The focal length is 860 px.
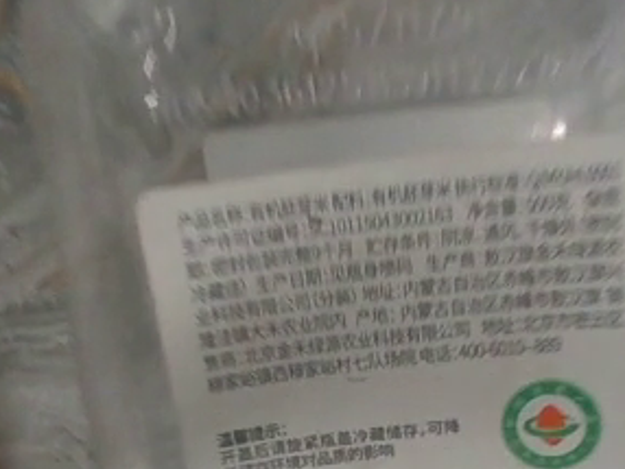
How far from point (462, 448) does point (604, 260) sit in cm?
3.0

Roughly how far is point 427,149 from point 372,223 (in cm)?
1.1

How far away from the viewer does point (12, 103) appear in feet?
0.506

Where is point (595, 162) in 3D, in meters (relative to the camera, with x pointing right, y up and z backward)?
(0.033, 0.008, -0.101)

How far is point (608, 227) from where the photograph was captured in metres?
0.102

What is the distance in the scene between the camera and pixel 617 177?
0.331ft

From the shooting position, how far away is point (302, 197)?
103 mm

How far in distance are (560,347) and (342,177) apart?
35mm

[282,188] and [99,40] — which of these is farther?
[99,40]

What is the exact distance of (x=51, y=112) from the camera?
0.154 metres

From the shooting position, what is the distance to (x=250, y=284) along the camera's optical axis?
0.347ft

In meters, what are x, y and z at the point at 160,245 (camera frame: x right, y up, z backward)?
(-0.018, -0.001, -0.105)

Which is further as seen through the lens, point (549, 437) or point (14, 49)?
point (14, 49)

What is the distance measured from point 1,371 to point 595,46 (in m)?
0.120

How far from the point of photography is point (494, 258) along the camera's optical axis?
104 millimetres

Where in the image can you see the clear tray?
[383,398]

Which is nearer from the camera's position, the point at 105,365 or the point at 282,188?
the point at 282,188

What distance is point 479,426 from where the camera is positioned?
108 mm
